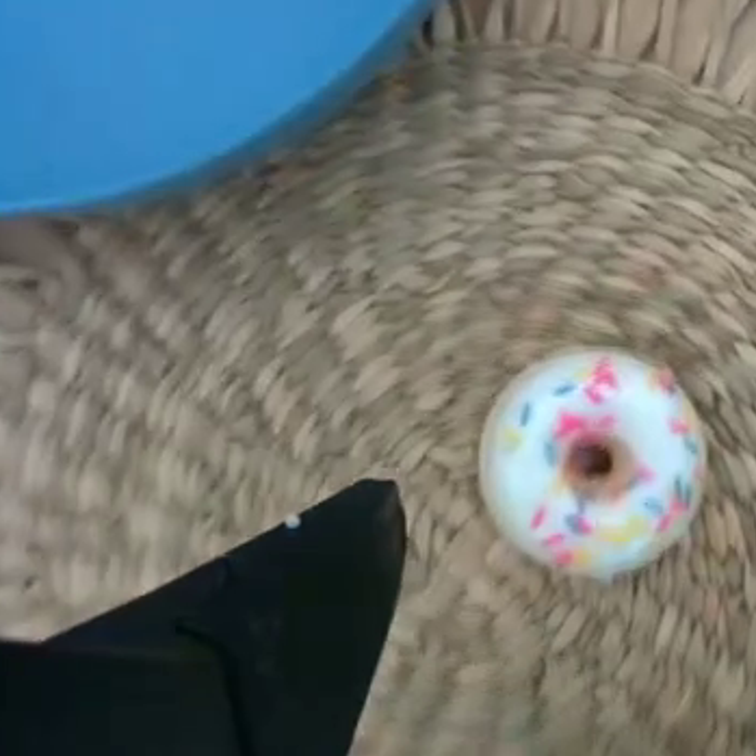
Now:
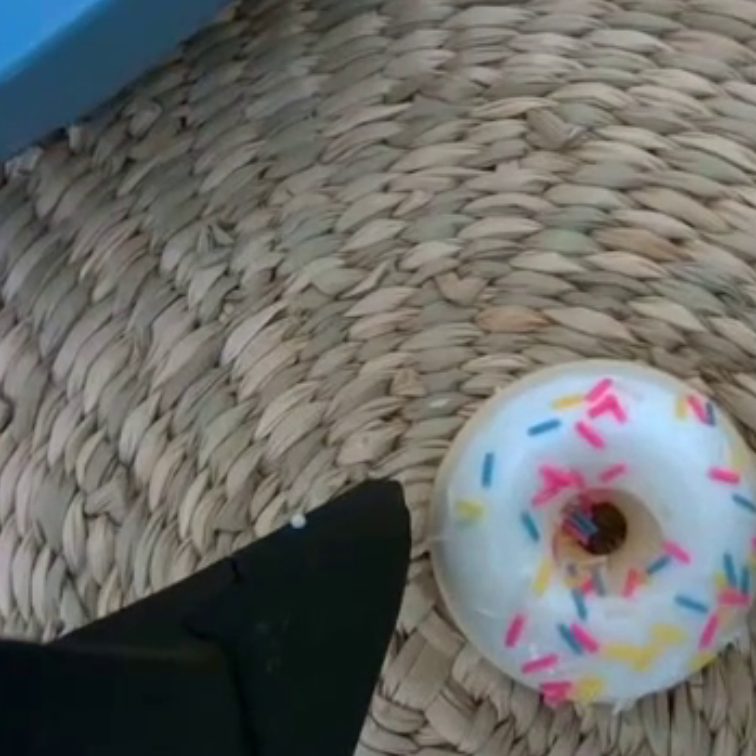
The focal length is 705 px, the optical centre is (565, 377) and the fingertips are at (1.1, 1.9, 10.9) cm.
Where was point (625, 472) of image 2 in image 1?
[614, 423]
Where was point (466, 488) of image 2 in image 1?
[508, 428]
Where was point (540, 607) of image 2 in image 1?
[554, 506]
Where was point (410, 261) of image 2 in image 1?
[468, 271]
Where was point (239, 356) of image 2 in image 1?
[343, 331]
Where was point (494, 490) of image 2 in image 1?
[531, 430]
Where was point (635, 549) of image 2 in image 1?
[617, 471]
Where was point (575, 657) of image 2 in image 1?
[575, 536]
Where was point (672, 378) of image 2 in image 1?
[648, 364]
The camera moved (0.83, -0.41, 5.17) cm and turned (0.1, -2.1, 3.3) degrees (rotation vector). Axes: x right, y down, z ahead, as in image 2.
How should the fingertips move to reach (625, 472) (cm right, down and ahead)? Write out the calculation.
In image 1: (614, 423)
Lens distortion: small
Without the rotation = (614, 423) rotated by (-0.1, 2.1, -3.3) degrees = (643, 421)
Shift in y = 421 - 472 = -51 px
Pixels from centre = 421 - 377 = 44 px
Depth = (focal length * move down - pixels from centre * move ahead) / shift = (705 * (-0.41) - 44 * 5.17) / (-51) = (-289.05 - 227.48) / (-51) = -516.53 / (-51) = 10.1 cm
Right of the camera = (x - centre x) * depth / focal length = (625 - 565) * 10.1 / 705 = 0.9 cm
Down from the camera = (y - centre y) * depth / focal length = (472 - 377) * 10.1 / 705 = 1.4 cm
Offset = (right, down, depth) - fingertips = (0.9, 1.4, 10.1) - (1.1, 1.9, 10.9) = (-0.2, -0.5, -0.8) cm
Between the fingers? yes
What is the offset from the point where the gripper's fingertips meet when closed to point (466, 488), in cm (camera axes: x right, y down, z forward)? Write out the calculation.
In image 1: (508, 428)
Lens distortion: small
Without the rotation = (508, 428) rotated by (-0.1, 2.1, -3.3) degrees = (537, 432)
Shift in x = 537 - 466 = 71 px
Pixels from centre = 537 - 565 = -28 px
Depth = (focal length * move right - pixels from centre * move ahead) / shift = (705 * 0.83 - (-28) * 5.17) / 71 = (585.15 - (-144.76)) / 71 = 729.91 / 71 = 10.3 cm
Right of the camera = (x - centre x) * depth / focal length = (466 - 565) * 10.3 / 705 = -1.4 cm
Down from the camera = (y - centre y) * depth / focal length = (488 - 377) * 10.3 / 705 = 1.6 cm
Offset = (right, down, depth) - fingertips = (-1.4, 1.6, 10.3) - (1.1, 1.9, 10.9) = (-2.5, -0.3, -0.6) cm
Between the fingers? maybe
